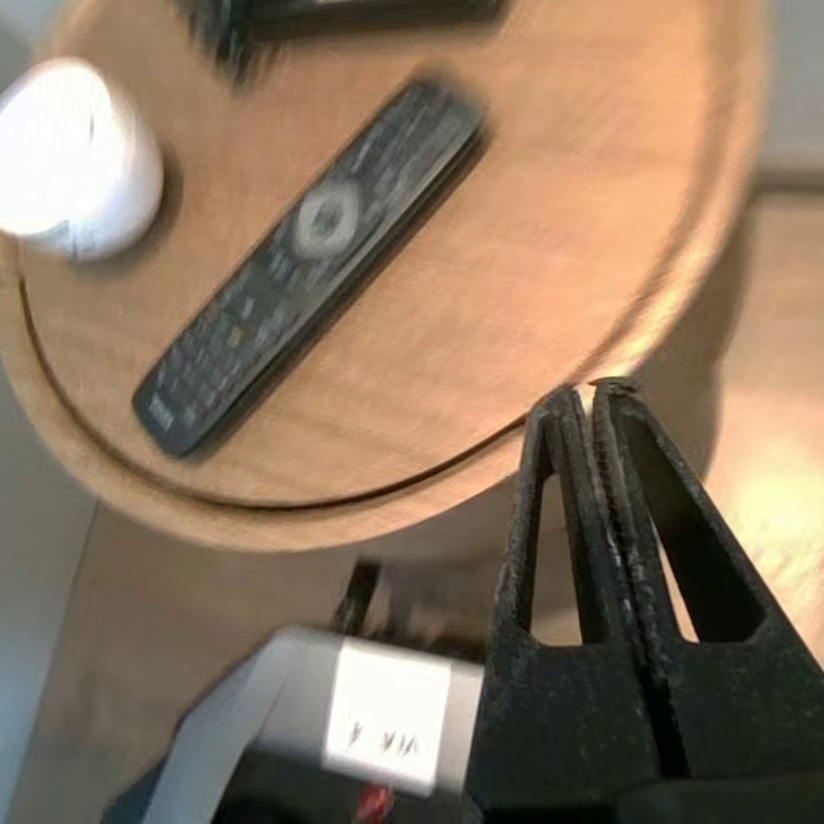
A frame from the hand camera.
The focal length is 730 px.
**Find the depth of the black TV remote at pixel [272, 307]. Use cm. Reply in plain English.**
From the viewpoint of this photo, the black TV remote at pixel [272, 307] is 34.9 cm away.

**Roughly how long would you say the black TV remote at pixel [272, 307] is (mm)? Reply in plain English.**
A ruler laid along the black TV remote at pixel [272, 307] would read about 219 mm.

